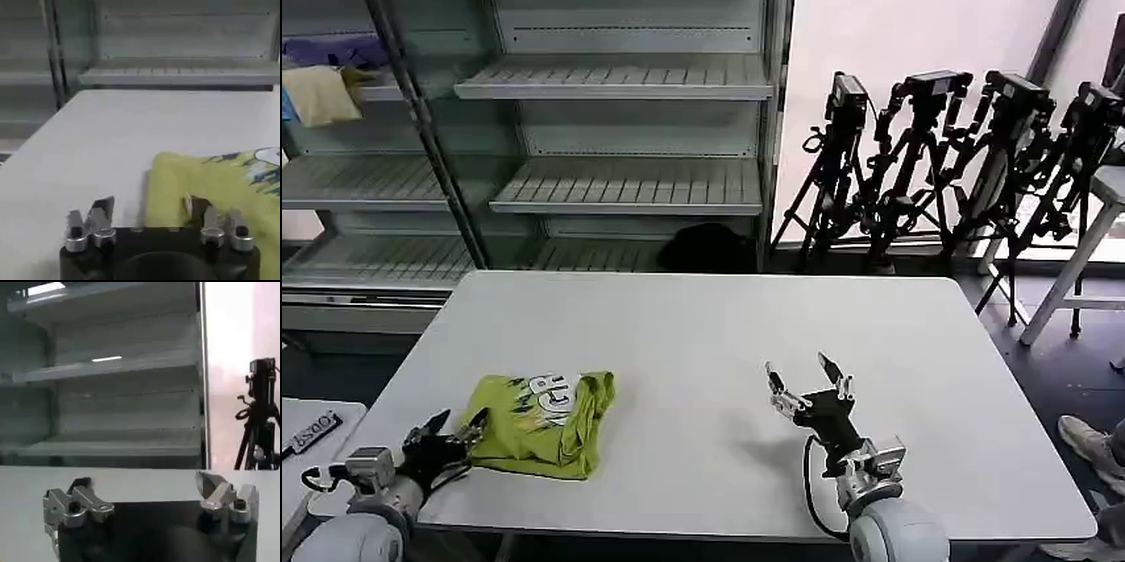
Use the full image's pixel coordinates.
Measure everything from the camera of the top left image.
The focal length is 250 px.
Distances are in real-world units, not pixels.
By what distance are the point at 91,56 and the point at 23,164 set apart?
1.07 meters

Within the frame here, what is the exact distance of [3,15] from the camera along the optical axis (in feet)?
4.21

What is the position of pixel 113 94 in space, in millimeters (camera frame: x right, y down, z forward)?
(-61, -106, 581)

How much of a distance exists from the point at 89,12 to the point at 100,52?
19.8 cm

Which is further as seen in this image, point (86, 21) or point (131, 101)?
point (86, 21)

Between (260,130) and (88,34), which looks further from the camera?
(88,34)

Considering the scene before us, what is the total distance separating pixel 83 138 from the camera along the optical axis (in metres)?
0.37

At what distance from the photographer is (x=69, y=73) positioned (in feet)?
3.19

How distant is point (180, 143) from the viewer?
13.93 inches

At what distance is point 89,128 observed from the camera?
1.327ft

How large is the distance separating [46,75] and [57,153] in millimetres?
772

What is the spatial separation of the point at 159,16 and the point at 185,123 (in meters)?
1.01

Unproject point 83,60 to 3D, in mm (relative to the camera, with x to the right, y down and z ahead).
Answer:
(-259, -361, 1139)

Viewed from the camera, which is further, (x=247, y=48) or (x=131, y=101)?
(x=247, y=48)

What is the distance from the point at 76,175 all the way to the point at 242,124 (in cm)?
27.8

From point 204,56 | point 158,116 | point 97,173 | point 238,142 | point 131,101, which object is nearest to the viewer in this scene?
point 97,173

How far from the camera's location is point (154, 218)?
20.5 centimetres

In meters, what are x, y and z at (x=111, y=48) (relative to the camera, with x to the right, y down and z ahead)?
(-0.151, -0.481, 1.323)

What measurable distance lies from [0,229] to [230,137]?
30.8 cm

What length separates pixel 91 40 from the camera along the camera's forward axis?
4.193 feet

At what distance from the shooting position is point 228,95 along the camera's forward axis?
55.7 centimetres

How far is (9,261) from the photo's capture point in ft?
0.60

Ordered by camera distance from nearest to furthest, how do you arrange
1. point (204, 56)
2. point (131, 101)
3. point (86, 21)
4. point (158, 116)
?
point (158, 116) < point (131, 101) < point (86, 21) < point (204, 56)
